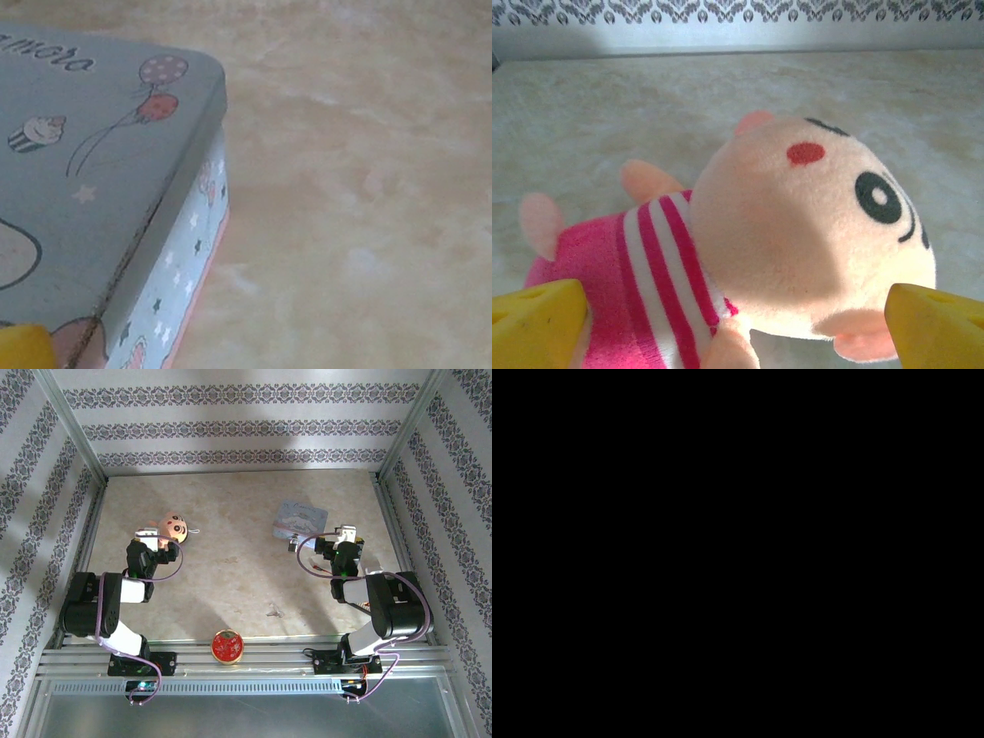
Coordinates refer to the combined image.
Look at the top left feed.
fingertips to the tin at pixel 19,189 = 0.090 m.
